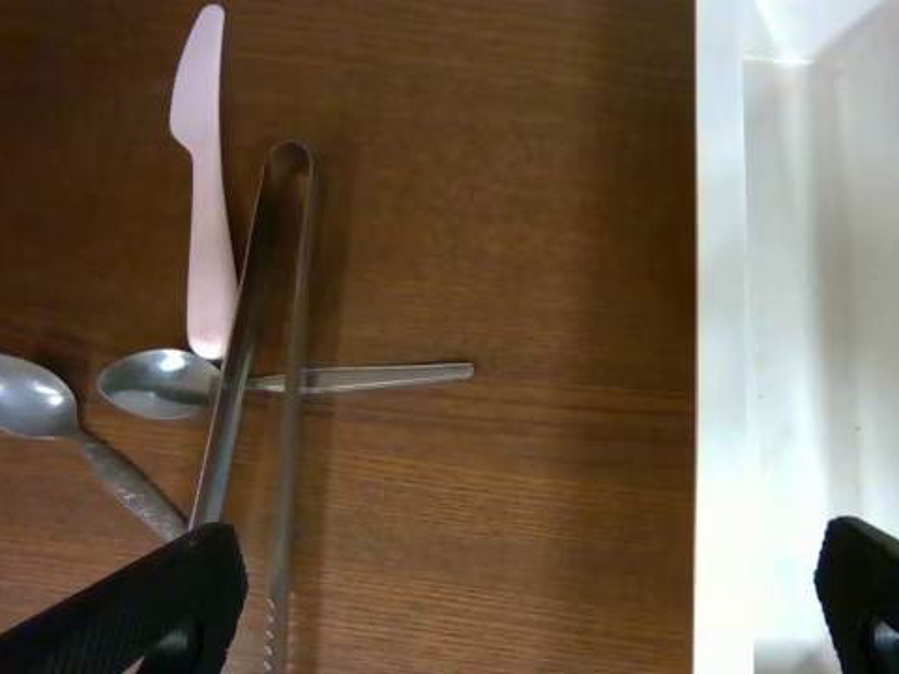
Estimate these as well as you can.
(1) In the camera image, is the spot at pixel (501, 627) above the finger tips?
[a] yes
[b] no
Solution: [b]
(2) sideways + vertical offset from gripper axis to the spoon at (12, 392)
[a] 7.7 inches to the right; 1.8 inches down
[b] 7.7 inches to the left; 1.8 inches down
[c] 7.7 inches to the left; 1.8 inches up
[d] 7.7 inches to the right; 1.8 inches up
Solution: [b]
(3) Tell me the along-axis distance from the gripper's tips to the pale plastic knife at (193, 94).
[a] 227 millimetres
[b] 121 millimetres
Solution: [a]
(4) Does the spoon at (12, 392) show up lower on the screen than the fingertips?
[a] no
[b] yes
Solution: [a]
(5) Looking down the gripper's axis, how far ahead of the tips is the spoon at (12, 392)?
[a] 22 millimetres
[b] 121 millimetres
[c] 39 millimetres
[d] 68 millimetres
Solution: [b]
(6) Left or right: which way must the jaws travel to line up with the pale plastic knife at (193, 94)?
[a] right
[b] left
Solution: [b]
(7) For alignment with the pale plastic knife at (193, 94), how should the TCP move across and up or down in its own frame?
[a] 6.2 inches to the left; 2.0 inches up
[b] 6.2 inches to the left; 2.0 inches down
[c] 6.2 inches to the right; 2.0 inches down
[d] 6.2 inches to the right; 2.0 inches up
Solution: [a]
